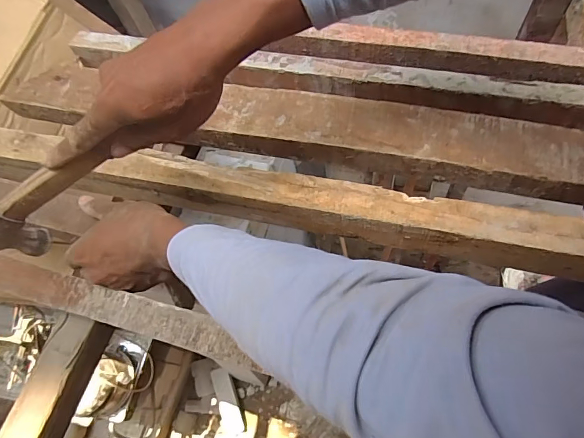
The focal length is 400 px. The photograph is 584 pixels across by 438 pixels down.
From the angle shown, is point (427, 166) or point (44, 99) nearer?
point (427, 166)

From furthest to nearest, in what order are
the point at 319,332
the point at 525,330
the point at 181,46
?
the point at 181,46 > the point at 319,332 > the point at 525,330

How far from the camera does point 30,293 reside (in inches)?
17.74

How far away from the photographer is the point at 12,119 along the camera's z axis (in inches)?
27.21

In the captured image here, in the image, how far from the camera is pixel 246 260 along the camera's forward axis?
272 mm

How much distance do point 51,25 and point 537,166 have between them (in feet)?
2.458

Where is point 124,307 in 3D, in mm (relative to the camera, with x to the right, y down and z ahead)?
(-165, 88, 419)

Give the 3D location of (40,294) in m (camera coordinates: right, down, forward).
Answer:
(-0.259, 0.078, 0.445)

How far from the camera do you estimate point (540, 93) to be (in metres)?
0.459

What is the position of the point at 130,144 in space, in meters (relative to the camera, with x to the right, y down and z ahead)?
(-0.136, -0.064, 0.359)

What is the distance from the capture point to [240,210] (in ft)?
1.592

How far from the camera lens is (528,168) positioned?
1.382 ft

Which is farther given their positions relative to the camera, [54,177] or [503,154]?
[503,154]

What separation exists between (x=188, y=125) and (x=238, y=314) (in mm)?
167

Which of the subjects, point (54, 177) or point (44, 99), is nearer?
point (54, 177)

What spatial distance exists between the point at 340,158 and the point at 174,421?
7.655 feet

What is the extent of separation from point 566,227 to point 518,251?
50mm

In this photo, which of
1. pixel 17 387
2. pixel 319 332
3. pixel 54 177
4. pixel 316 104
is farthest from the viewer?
pixel 17 387

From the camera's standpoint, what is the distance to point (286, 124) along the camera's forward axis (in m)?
0.498

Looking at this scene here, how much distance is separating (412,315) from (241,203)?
316 mm

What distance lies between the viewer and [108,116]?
1.057 feet

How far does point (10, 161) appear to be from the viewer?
539 millimetres

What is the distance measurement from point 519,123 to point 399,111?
0.139 m
